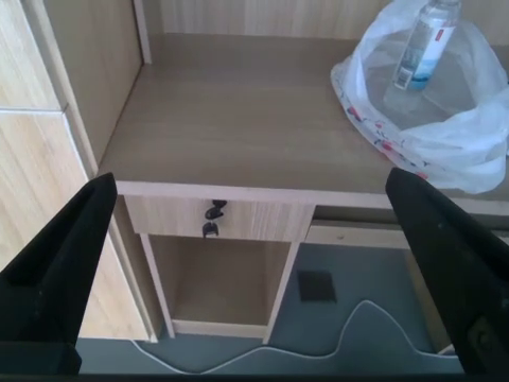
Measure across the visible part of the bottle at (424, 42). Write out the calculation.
Actual span: about 5.4 cm
Edges: (410, 35), (443, 51)
Span in pixels = sqrt((443 - 410)^2 + (51 - 35)^2) = 37 px
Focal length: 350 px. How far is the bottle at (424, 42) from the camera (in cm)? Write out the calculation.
Depth = focal length * actual span / span in pixels = 350 * 5.4 / 37 = 51.1 cm
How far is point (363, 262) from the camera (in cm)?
118.1
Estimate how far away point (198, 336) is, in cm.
104.1
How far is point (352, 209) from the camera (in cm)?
56.2
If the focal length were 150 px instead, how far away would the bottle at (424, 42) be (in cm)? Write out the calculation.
Depth = focal length * actual span / span in pixels = 150 * 5.4 / 37 = 21.9 cm
